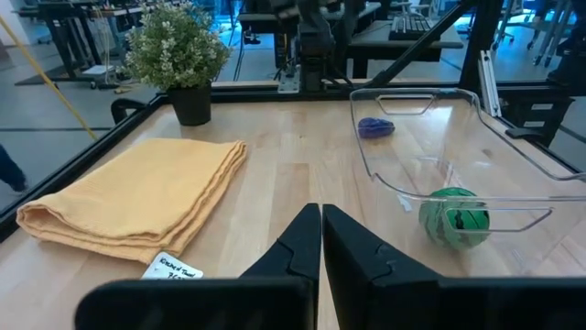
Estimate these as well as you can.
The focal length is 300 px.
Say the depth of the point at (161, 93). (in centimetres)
69.1 cm
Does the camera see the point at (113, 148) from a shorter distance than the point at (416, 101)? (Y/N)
Y
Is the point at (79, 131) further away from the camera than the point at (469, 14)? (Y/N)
Y
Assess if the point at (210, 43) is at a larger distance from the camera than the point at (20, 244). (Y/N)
Y
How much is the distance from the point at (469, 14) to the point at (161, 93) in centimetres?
71.3 cm
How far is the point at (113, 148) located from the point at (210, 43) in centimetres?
25.0 cm
